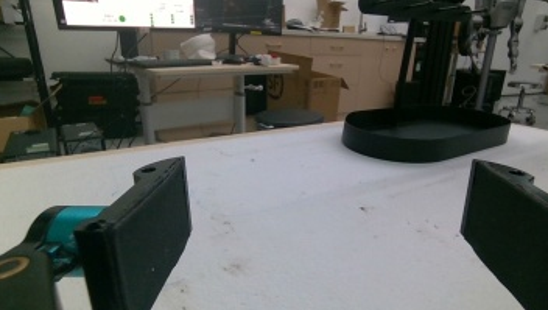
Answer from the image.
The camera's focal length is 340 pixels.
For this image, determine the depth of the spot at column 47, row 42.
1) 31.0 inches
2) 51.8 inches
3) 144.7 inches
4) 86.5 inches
4
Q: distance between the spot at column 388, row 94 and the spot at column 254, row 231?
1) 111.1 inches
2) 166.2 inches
1
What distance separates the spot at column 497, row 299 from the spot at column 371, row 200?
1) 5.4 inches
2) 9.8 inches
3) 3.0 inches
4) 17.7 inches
1
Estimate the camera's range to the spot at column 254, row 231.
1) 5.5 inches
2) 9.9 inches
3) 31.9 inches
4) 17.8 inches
2
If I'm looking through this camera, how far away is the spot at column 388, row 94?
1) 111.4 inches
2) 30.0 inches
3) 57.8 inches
1
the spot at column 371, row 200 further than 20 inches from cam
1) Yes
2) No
2
